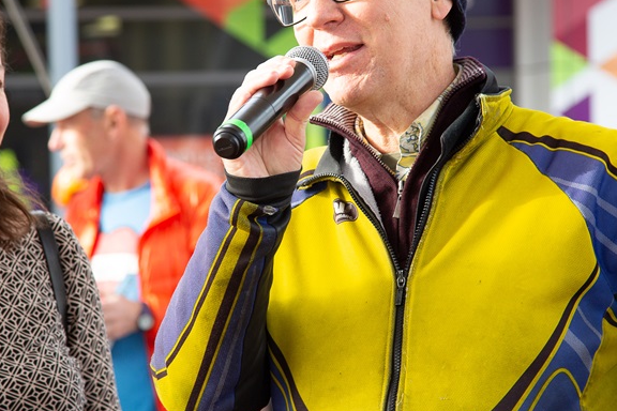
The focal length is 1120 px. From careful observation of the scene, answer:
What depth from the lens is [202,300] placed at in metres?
1.89

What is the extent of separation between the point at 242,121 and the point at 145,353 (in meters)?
2.43

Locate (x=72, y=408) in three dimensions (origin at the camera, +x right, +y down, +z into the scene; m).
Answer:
(-0.48, 0.41, 2.28)

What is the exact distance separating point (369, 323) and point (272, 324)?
0.20 meters

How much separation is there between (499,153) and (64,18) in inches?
273

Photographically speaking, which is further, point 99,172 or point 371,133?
point 99,172

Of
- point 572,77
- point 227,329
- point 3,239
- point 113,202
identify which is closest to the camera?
point 227,329

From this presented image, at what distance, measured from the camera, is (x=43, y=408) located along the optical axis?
2213 mm

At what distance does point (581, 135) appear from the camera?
6.41 feet

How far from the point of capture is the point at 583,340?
1842 millimetres

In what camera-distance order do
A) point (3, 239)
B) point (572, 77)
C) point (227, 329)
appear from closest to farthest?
point (227, 329) → point (3, 239) → point (572, 77)

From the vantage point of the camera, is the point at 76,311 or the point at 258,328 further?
the point at 76,311

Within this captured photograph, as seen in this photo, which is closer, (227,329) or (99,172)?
(227,329)

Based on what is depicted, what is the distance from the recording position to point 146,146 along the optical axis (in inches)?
174

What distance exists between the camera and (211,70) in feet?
34.3

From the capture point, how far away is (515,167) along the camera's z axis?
6.39 feet

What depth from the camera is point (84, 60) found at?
34.2 feet

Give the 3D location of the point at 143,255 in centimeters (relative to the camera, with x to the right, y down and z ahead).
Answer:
(-60, 18, 409)

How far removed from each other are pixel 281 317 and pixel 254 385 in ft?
0.46

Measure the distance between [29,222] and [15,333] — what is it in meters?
0.27

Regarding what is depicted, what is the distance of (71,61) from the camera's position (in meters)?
8.51

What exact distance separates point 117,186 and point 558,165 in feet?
8.95

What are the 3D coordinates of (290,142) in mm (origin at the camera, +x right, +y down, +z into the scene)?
(-29, -103, 1831)
